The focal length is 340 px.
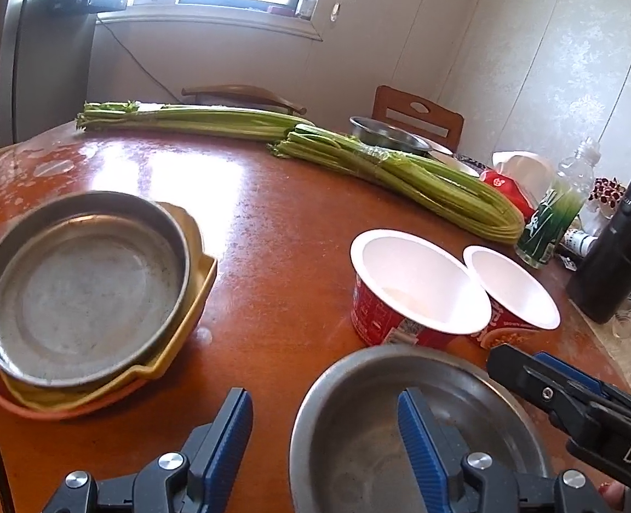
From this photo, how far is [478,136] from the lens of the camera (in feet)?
3.909

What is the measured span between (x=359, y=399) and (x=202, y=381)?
8.7cm

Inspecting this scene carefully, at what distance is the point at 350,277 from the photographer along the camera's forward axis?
11.37 inches

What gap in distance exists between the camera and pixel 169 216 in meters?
0.193

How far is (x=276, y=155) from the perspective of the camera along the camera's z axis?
1.623ft

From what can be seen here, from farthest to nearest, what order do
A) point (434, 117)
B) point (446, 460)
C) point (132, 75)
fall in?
point (434, 117) > point (132, 75) > point (446, 460)

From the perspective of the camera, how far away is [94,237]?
0.189 metres

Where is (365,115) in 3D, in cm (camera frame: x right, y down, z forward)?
(21.4, -64.0, 141.5)

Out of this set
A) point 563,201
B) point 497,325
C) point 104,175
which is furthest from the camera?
point 563,201

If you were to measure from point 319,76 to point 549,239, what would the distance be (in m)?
1.166

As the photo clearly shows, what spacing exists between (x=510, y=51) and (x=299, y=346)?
141.5cm

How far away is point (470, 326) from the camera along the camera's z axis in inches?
7.38

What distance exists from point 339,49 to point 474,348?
1.348 metres

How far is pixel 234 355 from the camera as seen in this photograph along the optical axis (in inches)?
7.50

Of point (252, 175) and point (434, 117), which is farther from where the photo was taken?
point (434, 117)

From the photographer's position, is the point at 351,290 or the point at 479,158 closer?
the point at 351,290

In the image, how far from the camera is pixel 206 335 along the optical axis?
0.197 meters

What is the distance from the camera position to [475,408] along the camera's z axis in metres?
0.167

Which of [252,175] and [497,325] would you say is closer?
[497,325]

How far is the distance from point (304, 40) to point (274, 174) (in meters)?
1.063

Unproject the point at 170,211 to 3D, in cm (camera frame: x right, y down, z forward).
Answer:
(-9.3, -3.2, 20.3)

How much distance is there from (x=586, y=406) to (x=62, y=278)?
0.272 m

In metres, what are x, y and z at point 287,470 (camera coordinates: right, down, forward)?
(-0.015, 0.104, 0.140)
